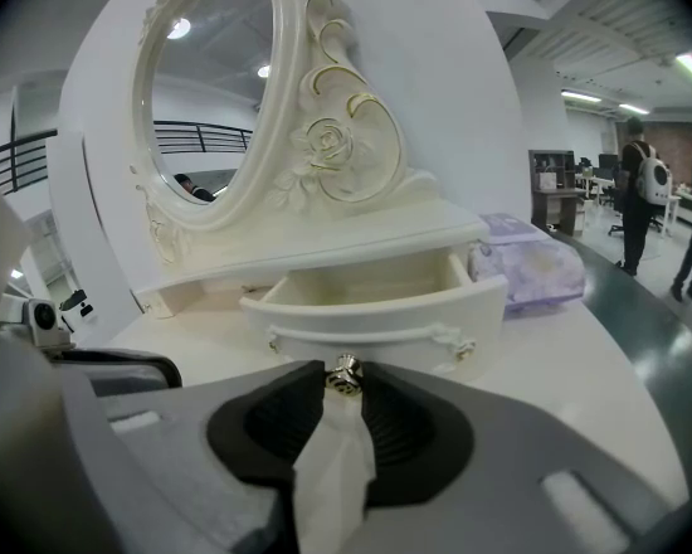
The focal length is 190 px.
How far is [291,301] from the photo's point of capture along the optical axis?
17.1 cm

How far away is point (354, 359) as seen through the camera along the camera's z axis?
0.361ft

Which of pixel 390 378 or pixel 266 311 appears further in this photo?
pixel 266 311

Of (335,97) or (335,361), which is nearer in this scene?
(335,361)

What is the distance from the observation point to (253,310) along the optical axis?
12.7 centimetres

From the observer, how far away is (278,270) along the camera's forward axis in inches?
6.38

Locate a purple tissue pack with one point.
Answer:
(532, 270)

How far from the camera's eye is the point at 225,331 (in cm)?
25.2

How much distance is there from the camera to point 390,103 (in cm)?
18.4

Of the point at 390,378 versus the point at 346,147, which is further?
the point at 346,147

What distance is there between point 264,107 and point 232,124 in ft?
20.420

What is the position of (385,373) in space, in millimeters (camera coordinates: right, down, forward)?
(20, 50, 91)

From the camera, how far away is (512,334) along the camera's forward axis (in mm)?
131

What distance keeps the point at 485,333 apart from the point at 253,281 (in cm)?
36.4

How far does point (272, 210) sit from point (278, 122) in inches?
5.17

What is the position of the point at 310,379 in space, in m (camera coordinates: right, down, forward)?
(-0.019, 0.054, 0.093)

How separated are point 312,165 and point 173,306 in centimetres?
44.1

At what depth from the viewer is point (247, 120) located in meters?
4.151
